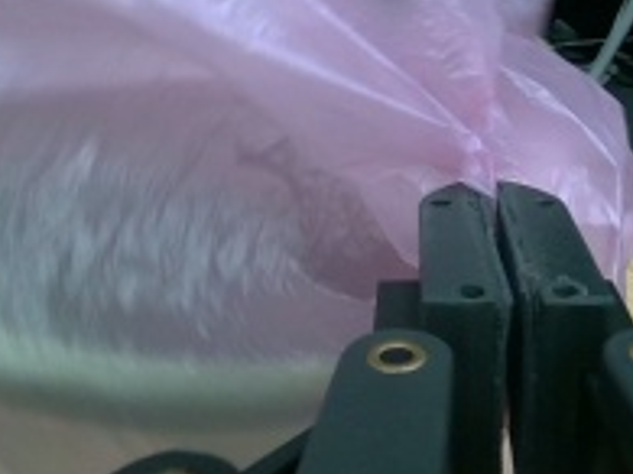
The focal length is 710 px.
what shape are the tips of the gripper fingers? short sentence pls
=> They taper to narrower, angled ends.
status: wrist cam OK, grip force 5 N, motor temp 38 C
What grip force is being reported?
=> 5 N
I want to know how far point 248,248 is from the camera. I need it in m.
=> 0.189 metres or so.
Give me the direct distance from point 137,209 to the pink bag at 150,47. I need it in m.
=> Just about 0.043 metres.
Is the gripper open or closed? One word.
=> Closed
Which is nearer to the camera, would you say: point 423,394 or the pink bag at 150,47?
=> It looks like point 423,394 is nearer.
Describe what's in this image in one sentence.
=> A black two-finger gripper is in front of thin, shiny pink plastic, with a pale, curved rim or edge at the lower left.
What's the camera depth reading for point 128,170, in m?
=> It's about 0.199 metres away.
